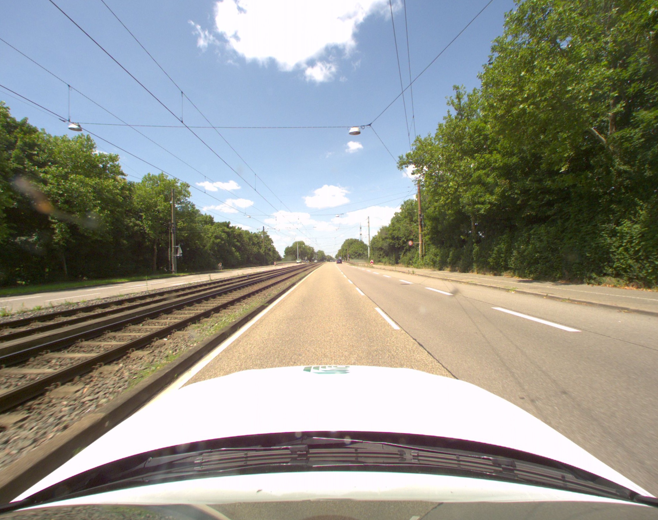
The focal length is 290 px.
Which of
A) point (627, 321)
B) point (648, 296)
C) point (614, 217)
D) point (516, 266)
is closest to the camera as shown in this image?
point (627, 321)

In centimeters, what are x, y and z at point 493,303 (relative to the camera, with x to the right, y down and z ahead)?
(546, 144, 964)

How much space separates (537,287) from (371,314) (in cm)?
981

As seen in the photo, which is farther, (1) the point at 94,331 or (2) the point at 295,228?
(2) the point at 295,228

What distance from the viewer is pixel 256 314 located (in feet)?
26.3

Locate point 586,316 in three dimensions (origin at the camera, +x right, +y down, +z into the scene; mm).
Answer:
(6630, 1438, 7536)

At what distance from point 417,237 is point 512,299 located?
29.3 metres

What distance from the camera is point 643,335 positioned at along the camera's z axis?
18.9 ft

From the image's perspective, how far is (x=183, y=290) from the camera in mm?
15259

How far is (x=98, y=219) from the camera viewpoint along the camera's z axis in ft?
91.7

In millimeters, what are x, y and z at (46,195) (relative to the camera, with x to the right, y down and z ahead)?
(-28187, -6317, 27779)

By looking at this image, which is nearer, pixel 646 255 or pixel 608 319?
pixel 608 319

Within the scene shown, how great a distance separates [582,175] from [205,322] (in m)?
16.4

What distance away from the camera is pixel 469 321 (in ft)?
22.7

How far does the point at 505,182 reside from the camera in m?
17.6

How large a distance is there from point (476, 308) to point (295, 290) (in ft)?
27.0

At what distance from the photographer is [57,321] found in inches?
311

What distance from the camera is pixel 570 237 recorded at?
1463 centimetres

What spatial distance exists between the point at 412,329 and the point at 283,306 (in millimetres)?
4634

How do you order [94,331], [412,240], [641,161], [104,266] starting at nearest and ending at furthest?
1. [94,331]
2. [641,161]
3. [104,266]
4. [412,240]

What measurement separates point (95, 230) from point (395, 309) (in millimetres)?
30983

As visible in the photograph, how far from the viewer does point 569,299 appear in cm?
1023

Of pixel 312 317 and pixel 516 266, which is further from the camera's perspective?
pixel 516 266
